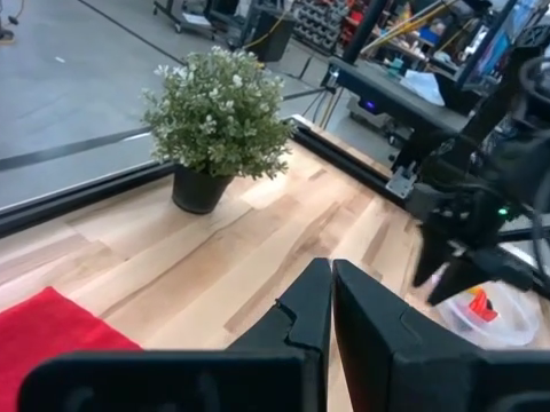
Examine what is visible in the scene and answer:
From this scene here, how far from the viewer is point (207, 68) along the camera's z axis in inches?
17.69

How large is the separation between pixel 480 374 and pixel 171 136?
439 millimetres

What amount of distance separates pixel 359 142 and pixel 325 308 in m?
3.813

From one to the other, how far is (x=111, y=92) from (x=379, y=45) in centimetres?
221.2

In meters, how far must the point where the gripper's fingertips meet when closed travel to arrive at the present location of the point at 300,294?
0.031

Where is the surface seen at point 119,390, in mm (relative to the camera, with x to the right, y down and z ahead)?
(-15, 18, 37)

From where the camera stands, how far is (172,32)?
14.609ft

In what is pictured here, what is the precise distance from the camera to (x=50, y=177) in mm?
1891

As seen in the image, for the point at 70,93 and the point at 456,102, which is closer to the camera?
the point at 456,102

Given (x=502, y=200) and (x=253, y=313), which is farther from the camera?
(x=253, y=313)

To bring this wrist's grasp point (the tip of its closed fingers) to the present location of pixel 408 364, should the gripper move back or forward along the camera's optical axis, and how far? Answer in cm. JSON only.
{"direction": "back", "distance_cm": 5.8}

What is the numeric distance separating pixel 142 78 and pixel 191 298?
3.230 meters

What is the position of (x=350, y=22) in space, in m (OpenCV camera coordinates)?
(0.983, -2.397, 4.788)

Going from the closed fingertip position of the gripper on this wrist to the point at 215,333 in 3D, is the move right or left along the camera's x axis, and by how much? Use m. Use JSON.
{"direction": "left", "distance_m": 0.079}

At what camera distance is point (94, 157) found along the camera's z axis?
215.1 cm

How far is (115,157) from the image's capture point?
222.2 cm

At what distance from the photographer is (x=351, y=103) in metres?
4.385

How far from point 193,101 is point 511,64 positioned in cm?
49.8

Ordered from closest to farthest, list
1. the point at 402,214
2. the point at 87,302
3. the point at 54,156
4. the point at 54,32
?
the point at 87,302
the point at 402,214
the point at 54,156
the point at 54,32

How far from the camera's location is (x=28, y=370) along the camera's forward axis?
0.299m

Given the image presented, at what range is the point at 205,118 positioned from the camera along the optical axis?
432mm

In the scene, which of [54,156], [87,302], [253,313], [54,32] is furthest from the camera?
[54,32]

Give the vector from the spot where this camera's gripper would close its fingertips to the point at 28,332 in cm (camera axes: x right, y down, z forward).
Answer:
(-22.2, 8.5, 20.9)

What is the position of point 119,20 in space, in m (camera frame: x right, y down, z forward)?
(-1.670, -2.010, 4.102)

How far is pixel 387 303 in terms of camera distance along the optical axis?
7.4 centimetres

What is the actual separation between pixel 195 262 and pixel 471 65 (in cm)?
123.4

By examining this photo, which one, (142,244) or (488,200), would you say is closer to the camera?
(488,200)
